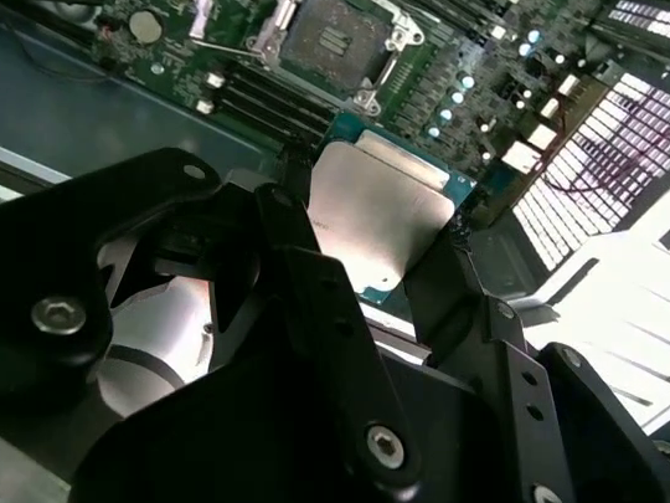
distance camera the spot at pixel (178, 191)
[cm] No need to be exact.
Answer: Depth: 10 cm.
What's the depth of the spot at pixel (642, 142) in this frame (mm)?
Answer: It's about 258 mm away.
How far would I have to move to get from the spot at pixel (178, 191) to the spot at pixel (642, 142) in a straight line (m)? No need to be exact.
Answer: Estimated: 0.26 m.
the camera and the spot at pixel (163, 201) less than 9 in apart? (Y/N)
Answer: Y
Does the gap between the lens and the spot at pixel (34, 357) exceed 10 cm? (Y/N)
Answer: N
